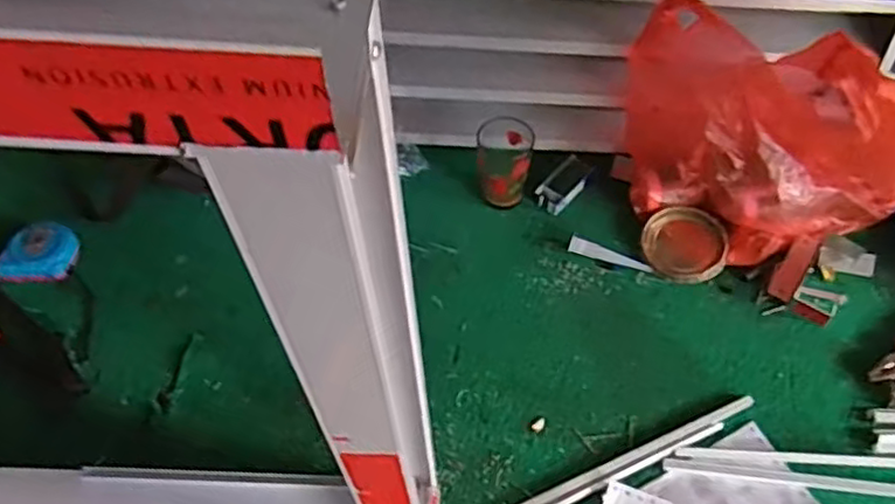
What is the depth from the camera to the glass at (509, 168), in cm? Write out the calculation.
Opposite edges: (509, 116), (493, 206)
Physical size across the line of sight ≈ 10.7 cm
Size in the image = sqrt((509 - 493)^2 + (206 - 116)^2) = 91 px
Focal length ≈ 740 px
Distance from the camera = focal length * physical size / size in the image = 740 * 10.7 / 91 = 87.0 cm
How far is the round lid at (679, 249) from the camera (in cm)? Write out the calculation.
Opposite edges: (640, 244), (728, 244)
Physical size across the line of sight ≈ 10.2 cm
Size in the image = 728 - 640 = 88 px
Distance from the camera = focal length * physical size / size in the image = 740 * 10.2 / 88 = 85.8 cm
